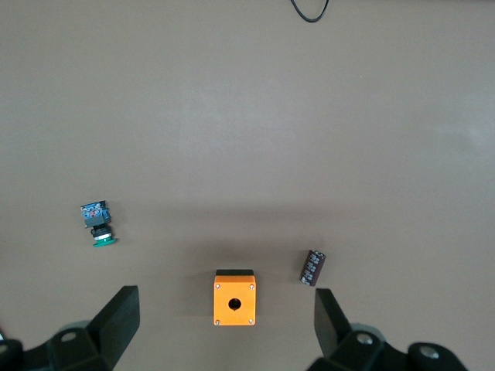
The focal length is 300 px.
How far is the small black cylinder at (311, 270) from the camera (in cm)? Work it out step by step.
Actual span ≈ 6.6 cm
Opposite edges: (306, 285), (318, 251)
Span in pixels = √((318 − 306)² + (285 − 251)²) = 36 px
Distance = focal length × actual span / span in pixels = 300 × 6.6 / 36 = 55.0 cm
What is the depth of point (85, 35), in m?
0.520
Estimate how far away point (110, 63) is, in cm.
52.6
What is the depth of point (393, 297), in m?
0.592
